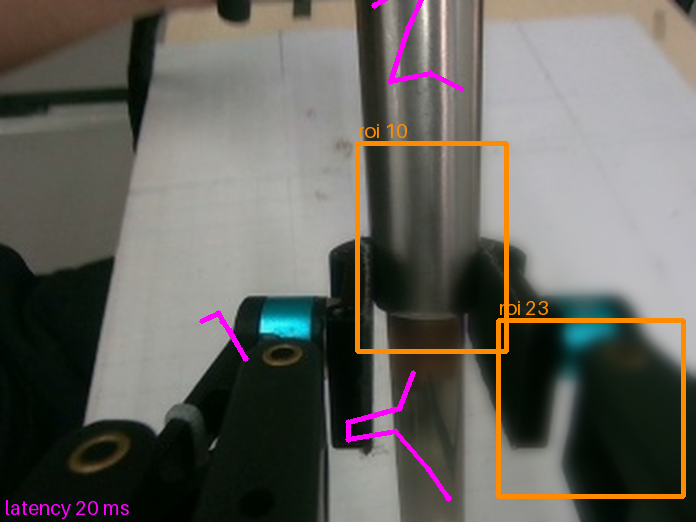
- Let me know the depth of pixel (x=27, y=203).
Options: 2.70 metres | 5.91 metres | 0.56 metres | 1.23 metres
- 1.23 metres
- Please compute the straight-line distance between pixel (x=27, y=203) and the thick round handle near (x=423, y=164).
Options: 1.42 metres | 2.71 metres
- 1.42 metres
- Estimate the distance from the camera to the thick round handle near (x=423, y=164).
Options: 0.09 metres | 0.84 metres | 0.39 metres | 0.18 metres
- 0.09 metres
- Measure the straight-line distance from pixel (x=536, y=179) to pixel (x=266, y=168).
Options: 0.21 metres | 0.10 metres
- 0.21 metres
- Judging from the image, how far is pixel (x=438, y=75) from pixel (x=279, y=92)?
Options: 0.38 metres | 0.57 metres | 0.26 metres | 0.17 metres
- 0.38 metres
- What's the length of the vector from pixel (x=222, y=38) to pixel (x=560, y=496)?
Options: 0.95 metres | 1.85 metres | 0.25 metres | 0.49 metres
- 0.49 metres
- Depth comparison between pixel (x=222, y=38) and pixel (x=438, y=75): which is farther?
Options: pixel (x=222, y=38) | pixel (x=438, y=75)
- pixel (x=222, y=38)
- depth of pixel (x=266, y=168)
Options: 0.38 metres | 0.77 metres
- 0.38 metres
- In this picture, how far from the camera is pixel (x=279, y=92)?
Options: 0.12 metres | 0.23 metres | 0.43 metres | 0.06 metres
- 0.43 metres
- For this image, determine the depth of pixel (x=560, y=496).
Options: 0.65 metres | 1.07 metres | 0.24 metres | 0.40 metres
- 0.24 metres
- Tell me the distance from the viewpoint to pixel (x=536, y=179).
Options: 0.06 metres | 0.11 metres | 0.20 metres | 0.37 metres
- 0.37 metres
